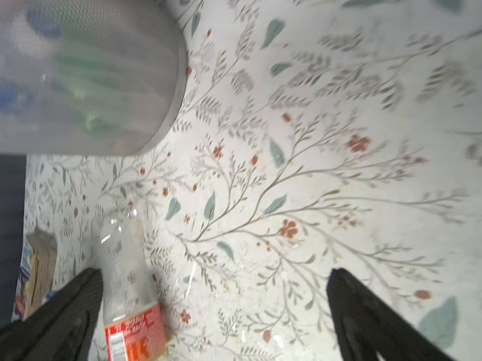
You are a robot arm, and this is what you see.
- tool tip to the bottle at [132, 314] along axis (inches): 4
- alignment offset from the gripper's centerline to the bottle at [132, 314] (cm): left: 9, down: 18
